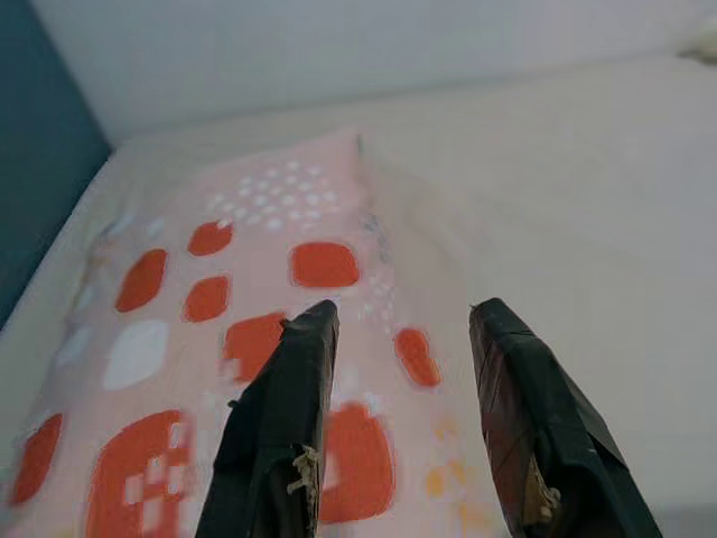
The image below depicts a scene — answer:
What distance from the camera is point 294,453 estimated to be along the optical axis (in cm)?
6.3

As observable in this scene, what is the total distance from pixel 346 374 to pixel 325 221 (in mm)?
169

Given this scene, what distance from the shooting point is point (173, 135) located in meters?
0.958

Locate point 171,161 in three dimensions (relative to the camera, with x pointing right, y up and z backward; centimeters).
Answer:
(-36.4, 19.8, -87.3)

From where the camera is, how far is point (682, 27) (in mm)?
930

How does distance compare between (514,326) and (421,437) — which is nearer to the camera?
(514,326)

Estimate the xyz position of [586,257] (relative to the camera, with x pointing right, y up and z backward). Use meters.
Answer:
(0.274, 0.009, -0.552)

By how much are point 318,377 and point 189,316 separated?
31.2cm

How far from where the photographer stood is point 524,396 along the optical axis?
0.235 ft

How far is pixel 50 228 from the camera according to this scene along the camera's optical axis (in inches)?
29.75

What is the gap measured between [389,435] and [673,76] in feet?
3.107

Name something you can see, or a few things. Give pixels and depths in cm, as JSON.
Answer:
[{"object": "pillow", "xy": [225, 315], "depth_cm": 35.4}]

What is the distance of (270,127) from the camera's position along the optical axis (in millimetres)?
914

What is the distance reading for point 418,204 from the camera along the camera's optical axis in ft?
2.225

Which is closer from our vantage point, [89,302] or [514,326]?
[514,326]

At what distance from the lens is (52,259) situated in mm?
712

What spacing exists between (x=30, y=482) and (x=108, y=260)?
0.730 ft

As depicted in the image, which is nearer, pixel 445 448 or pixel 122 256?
pixel 445 448
